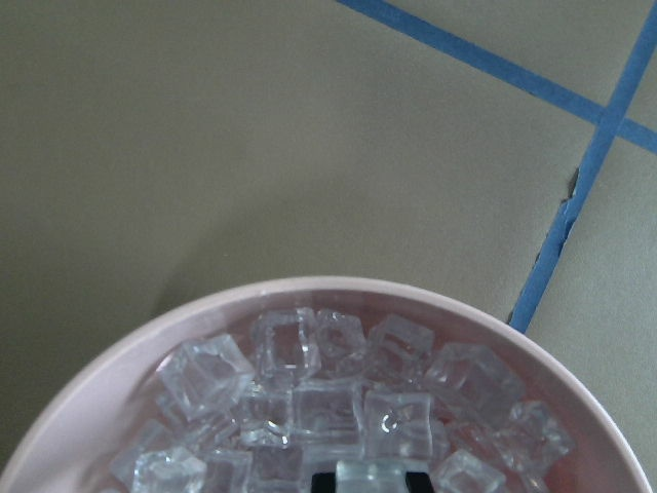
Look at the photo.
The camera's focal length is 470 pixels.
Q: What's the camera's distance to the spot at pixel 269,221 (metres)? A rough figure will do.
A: roughly 0.23 m
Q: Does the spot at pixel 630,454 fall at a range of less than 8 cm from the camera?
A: no
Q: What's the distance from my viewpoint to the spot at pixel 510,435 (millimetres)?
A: roughly 168 mm
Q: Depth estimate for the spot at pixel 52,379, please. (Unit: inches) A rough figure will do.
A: roughly 9 in
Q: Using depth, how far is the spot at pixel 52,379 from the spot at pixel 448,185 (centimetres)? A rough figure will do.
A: roughly 21 cm
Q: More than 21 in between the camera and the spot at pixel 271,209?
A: no
